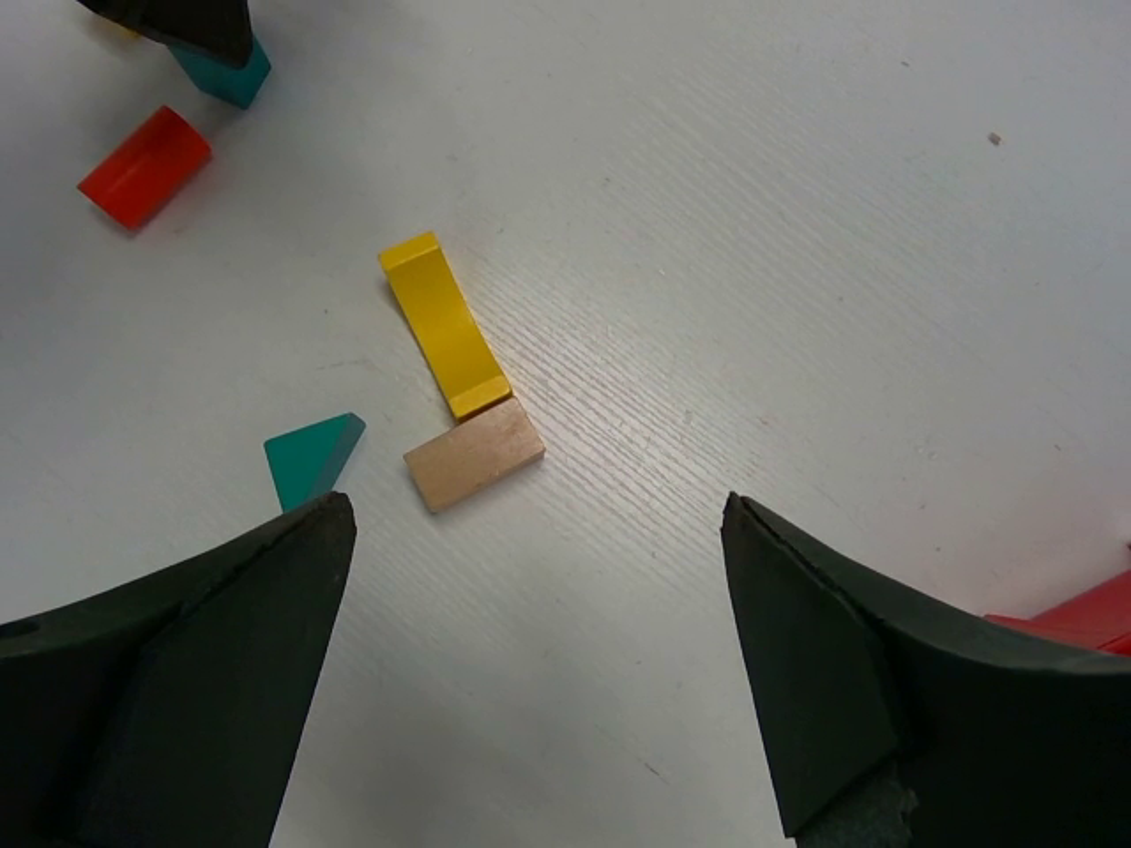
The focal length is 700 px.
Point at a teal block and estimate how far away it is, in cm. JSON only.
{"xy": [230, 83], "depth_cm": 29.4}
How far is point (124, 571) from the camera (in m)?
0.277
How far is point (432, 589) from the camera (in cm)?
28.1
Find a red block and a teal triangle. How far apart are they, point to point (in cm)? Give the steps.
Red block: pixel (163, 151), depth ≈ 28.5 cm
Teal triangle: pixel (308, 458), depth ≈ 26.3 cm
Offset in the image plane ≈ 14.5 cm
Depth offset = 28.5 - 26.3 = 2.2 cm
Straight-line distance = sqrt(offset in the image plane^2 + depth offset^2) = sqrt(14.5^2 + 2.2^2) = 14.7 cm
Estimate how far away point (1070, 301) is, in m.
0.313
